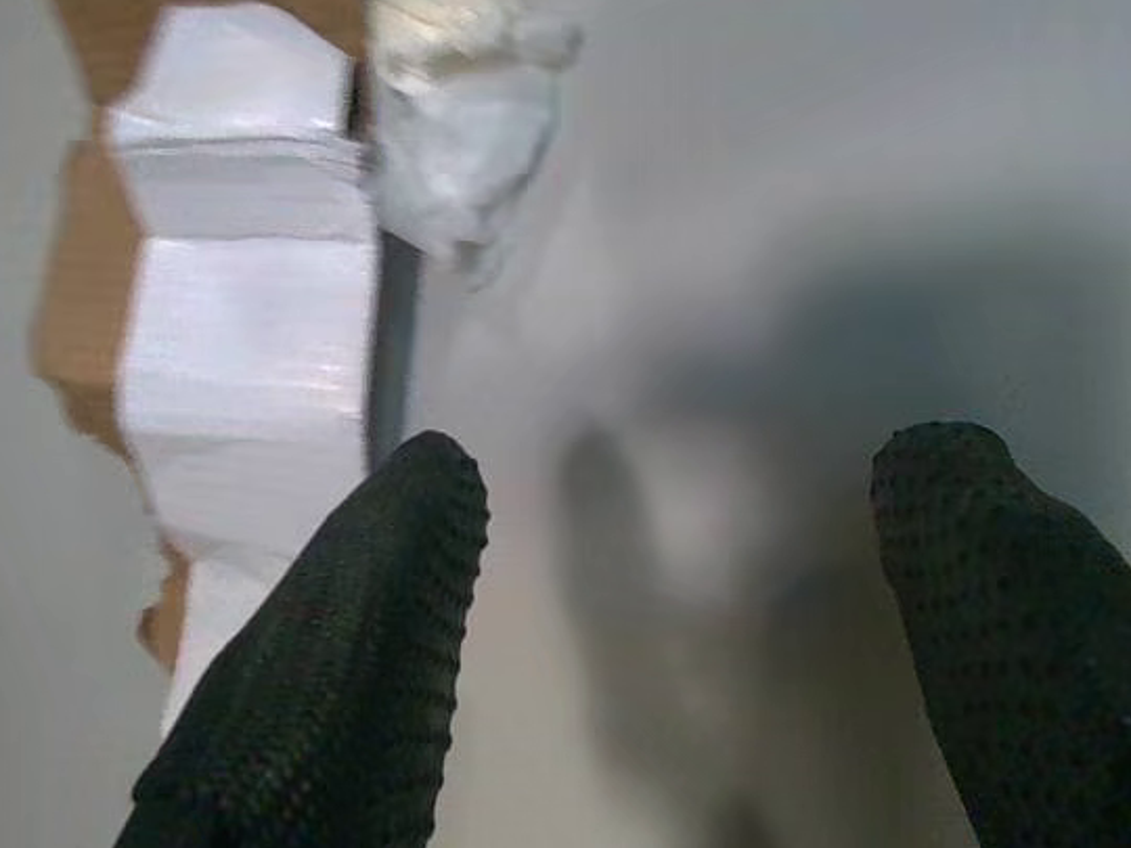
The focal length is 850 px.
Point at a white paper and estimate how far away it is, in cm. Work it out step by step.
Position in the image: (239, 302)
Edge pixels: (119, 368), (370, 361)
Size in the image = √((370 − 119)² + (368 − 361)²) = 251 px
Physical size ≈ 5.6 cm
Distance from the camera = focal length × physical size / size in the image = 850 × 5.6 / 251 = 19.0 cm
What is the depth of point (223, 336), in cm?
18.1
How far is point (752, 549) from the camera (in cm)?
13.4
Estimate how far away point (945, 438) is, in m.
0.088
